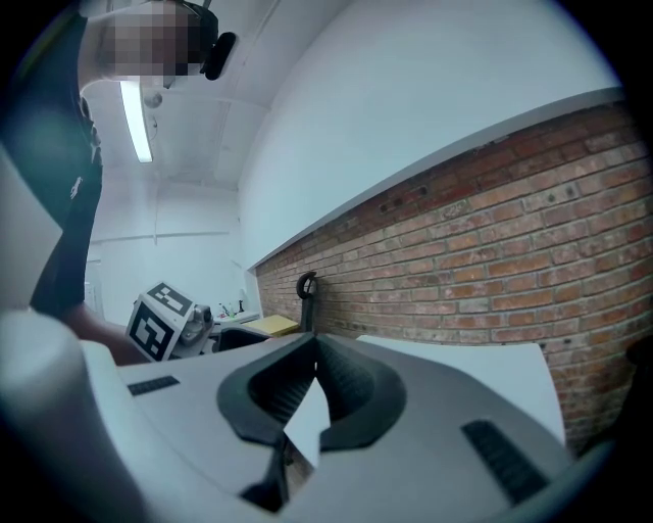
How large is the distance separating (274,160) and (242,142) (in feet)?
3.906

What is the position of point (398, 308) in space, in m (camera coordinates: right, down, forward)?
(0.334, 0.217, 0.633)

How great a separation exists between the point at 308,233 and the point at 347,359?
3.252 ft

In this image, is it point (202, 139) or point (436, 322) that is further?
point (202, 139)

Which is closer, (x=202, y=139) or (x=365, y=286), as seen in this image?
(x=365, y=286)

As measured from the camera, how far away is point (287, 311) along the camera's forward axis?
148.6cm

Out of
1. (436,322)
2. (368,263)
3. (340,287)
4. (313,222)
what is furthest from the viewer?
(340,287)

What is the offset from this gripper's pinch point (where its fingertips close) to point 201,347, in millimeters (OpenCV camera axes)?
(-146, 57, 42)

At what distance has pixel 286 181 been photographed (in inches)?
40.91

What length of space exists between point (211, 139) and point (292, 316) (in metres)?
2.450

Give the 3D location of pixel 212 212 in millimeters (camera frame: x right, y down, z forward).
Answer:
(-1719, -736, 2047)

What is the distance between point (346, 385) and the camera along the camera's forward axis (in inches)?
2.92

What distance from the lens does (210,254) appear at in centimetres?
193.4

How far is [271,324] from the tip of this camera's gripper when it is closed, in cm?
144.9

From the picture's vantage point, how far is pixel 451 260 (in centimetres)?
46.0

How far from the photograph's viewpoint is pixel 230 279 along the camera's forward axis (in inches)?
80.71

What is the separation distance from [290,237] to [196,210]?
1.972 meters

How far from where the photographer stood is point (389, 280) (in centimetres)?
66.4

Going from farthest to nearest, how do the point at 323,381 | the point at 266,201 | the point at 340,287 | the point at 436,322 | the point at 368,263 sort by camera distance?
1. the point at 266,201
2. the point at 340,287
3. the point at 368,263
4. the point at 436,322
5. the point at 323,381

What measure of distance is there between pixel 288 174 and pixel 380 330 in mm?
1148

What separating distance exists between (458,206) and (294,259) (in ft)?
3.748

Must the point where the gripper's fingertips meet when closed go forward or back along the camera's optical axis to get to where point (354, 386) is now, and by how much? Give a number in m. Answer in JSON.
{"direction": "back", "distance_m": 0.038}

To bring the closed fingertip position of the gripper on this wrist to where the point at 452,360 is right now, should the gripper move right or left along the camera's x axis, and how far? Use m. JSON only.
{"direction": "right", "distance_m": 0.441}

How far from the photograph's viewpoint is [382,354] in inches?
2.86

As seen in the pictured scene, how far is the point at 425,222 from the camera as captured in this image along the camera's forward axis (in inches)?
20.44

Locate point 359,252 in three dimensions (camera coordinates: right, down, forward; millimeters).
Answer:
(187, -39, 783)

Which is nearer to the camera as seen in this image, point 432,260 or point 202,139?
point 432,260
